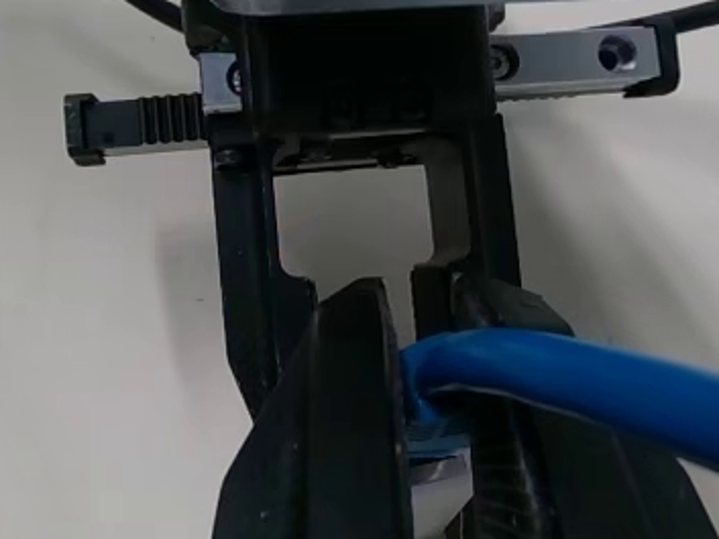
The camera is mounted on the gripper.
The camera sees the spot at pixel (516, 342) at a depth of 0.068m.
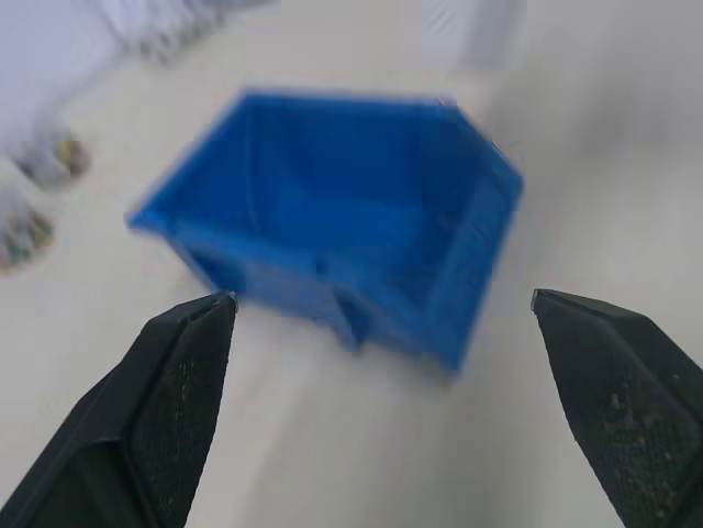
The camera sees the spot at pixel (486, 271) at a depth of 0.218m.
